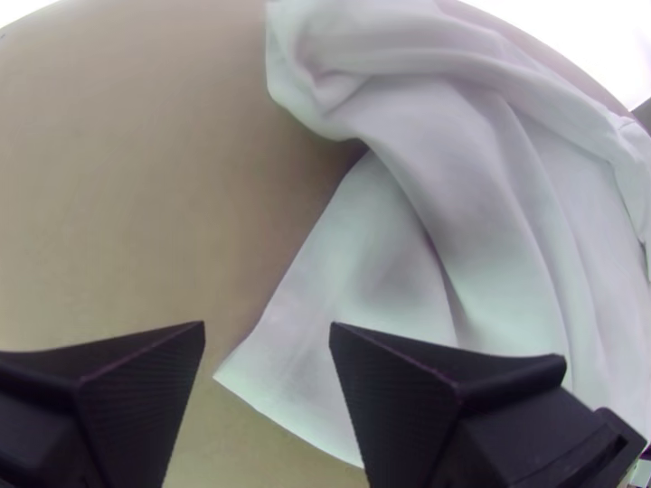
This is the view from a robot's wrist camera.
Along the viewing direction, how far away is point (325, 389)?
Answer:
approximately 13.0 cm
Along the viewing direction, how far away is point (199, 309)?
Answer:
approximately 12.8 cm
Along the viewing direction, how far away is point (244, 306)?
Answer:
approximately 13.2 cm
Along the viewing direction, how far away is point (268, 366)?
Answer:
approximately 12.8 cm
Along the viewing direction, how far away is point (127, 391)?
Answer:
approximately 4.8 cm
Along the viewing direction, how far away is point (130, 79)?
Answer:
approximately 14.3 cm
